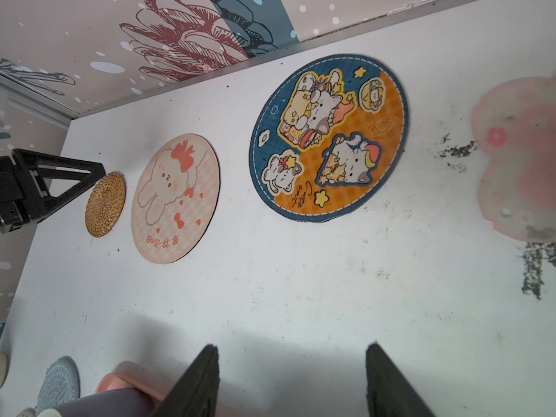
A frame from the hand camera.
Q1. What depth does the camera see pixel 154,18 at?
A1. About 38.3 cm.

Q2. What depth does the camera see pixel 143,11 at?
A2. About 37.6 cm.

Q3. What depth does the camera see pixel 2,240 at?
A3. About 60.4 cm.

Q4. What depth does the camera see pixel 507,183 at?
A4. About 19.0 cm.

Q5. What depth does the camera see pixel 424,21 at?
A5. About 25.7 cm.

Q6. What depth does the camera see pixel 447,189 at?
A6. About 21.0 cm.

